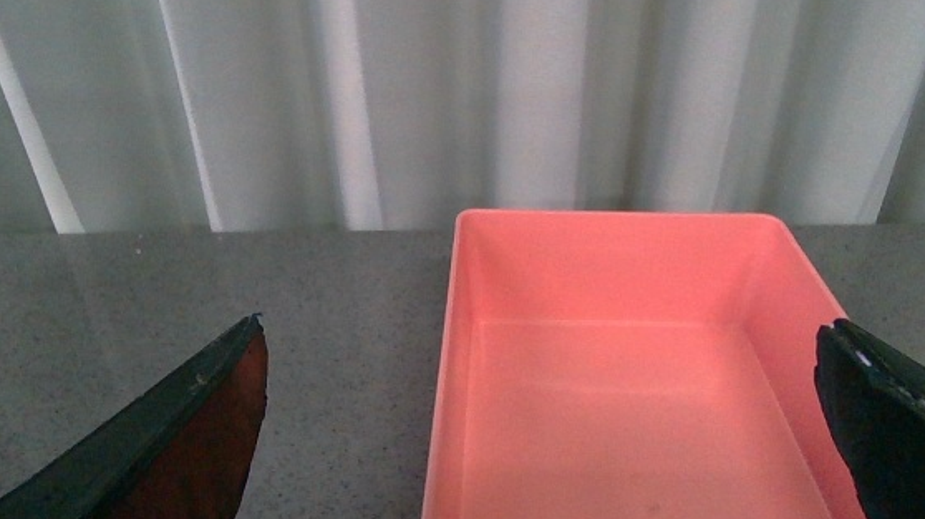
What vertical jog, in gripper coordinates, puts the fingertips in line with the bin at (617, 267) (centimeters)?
down 24.8

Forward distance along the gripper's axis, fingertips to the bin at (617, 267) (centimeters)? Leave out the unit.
34.8

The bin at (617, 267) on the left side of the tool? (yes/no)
No.

